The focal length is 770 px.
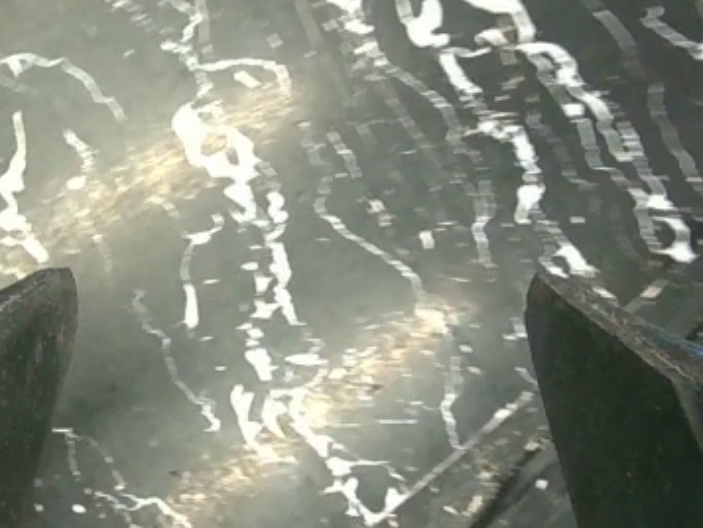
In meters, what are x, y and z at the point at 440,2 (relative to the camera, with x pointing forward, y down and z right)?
(0.392, -0.135, 0.046)

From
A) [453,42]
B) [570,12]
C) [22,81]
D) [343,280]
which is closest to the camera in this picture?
[22,81]

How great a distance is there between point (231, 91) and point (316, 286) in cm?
9.8

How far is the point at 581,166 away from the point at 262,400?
206 mm

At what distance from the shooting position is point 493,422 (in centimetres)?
37.6

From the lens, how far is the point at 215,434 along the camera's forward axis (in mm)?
332

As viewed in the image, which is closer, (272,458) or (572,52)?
(272,458)

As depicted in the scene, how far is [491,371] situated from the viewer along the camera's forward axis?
0.379m

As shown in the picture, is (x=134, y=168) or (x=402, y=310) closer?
(x=134, y=168)

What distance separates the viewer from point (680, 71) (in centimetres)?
43.9

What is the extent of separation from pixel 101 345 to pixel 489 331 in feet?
0.593

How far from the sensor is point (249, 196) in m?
0.347

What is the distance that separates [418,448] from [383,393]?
0.030 m

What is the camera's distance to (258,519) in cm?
33.4

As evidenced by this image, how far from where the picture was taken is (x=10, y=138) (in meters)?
0.315

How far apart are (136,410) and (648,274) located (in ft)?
0.881

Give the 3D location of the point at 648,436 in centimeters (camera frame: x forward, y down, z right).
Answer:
(10.3, 2.2, 3.8)

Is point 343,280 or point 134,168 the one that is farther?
point 343,280

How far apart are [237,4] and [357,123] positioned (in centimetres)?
8.0

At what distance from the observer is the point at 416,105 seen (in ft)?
1.250

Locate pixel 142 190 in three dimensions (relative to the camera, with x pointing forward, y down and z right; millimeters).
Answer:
(332, -32, -91)

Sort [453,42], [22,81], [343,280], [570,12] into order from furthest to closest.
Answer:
[570,12] > [453,42] > [343,280] > [22,81]

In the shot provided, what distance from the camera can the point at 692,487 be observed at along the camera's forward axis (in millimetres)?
92
